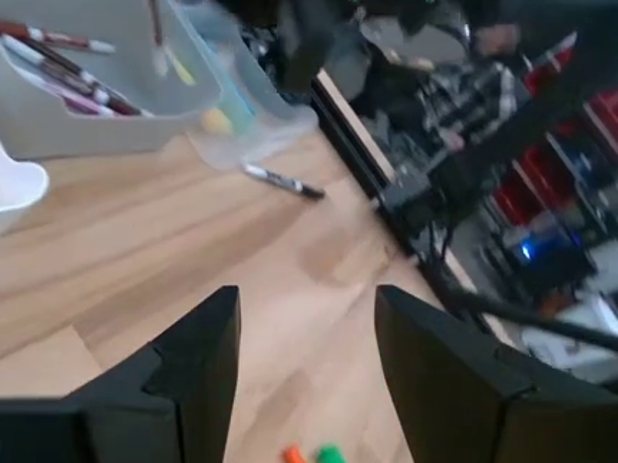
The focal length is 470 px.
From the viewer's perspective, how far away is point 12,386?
9.59 inches

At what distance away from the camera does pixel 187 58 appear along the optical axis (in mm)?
429

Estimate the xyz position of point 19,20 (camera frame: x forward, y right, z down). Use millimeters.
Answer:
(361, -240, -175)

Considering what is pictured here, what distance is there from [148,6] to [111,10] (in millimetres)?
35

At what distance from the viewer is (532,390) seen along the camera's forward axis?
0.207 ft

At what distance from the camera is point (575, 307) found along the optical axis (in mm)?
3872

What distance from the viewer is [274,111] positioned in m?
0.570

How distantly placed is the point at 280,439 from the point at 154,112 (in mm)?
322

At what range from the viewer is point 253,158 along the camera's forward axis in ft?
1.792

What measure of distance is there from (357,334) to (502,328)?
1.400 feet

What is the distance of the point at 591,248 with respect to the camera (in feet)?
12.808

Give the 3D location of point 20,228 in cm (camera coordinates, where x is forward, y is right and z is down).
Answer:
(29.2, -19.2, -0.2)

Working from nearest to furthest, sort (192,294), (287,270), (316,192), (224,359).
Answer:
(224,359)
(192,294)
(287,270)
(316,192)

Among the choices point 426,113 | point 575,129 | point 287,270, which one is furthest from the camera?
point 575,129

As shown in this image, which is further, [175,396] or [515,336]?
[515,336]

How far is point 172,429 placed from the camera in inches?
2.18

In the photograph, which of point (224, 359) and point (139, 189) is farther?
point (139, 189)

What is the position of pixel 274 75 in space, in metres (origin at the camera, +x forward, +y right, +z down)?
(0.659, -0.051, -0.223)

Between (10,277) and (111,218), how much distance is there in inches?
3.69

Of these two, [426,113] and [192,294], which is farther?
[426,113]

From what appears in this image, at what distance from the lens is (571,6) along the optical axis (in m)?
0.409

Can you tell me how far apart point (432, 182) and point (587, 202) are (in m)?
3.731

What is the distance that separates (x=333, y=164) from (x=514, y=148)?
24.7 centimetres
